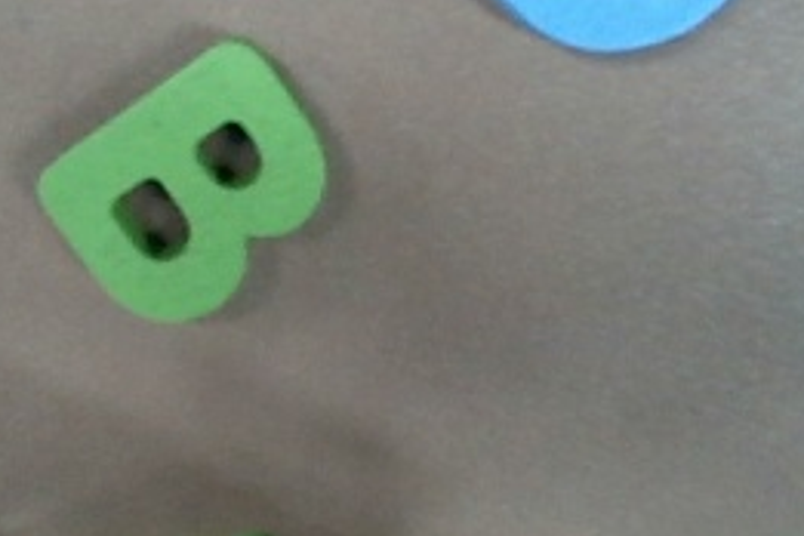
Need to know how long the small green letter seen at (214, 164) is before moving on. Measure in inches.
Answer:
~1.2 in.
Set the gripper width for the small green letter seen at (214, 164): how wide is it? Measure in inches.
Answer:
~0.9 in.
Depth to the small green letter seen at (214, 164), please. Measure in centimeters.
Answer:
~14.4 cm.
